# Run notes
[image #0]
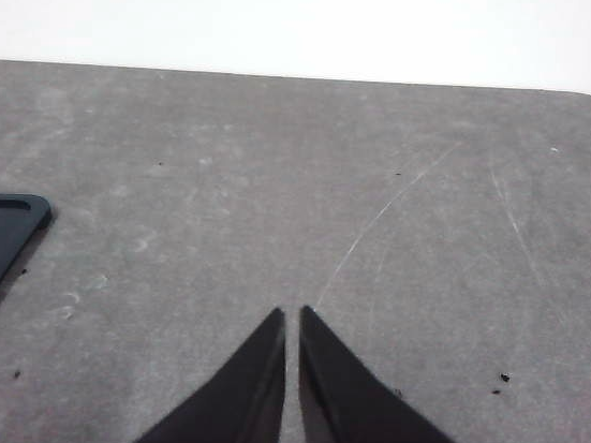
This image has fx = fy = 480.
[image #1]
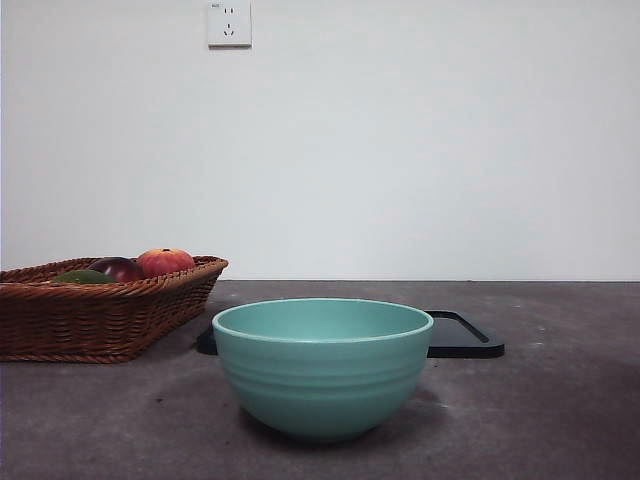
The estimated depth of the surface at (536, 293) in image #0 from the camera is 33.6 centimetres.
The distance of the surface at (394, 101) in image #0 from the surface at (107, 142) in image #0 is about 37.0 centimetres.
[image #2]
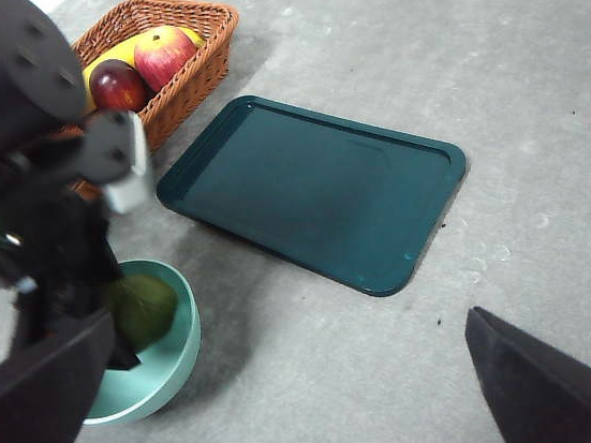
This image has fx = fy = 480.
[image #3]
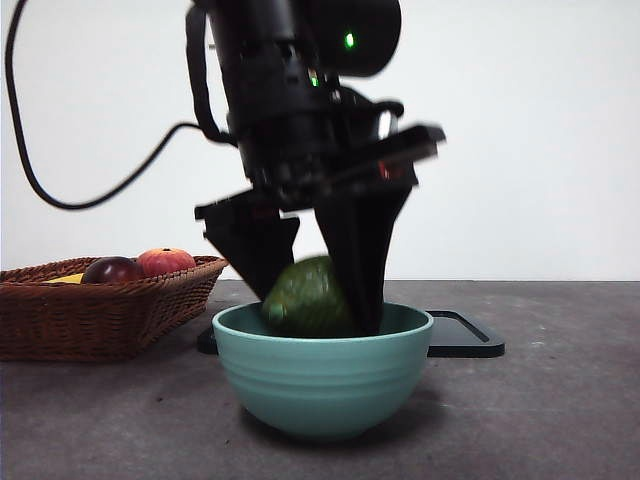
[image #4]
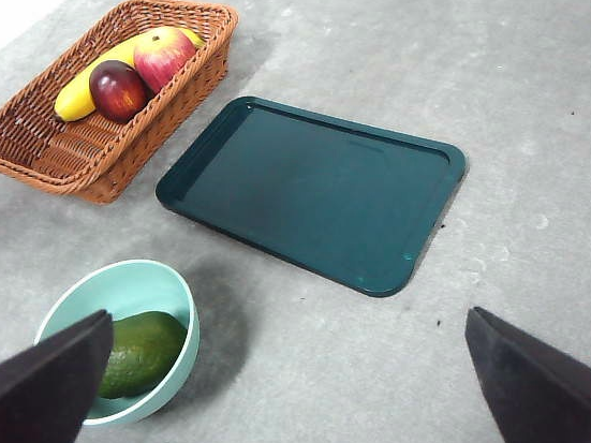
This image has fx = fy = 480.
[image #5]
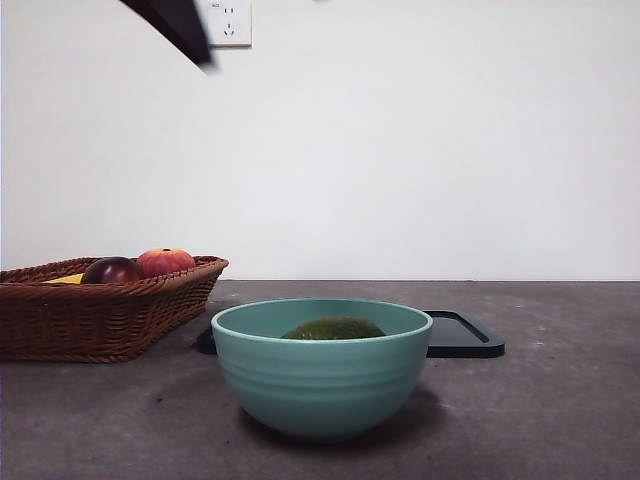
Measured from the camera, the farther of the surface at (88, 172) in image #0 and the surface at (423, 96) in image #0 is the surface at (423, 96) in image #0.
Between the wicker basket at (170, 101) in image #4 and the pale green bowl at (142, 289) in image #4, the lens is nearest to the pale green bowl.
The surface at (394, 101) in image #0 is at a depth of 64.8 centimetres.
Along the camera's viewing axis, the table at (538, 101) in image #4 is 45.6 centimetres out.
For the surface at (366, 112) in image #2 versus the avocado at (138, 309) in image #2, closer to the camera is the avocado at (138, 309) in image #2.
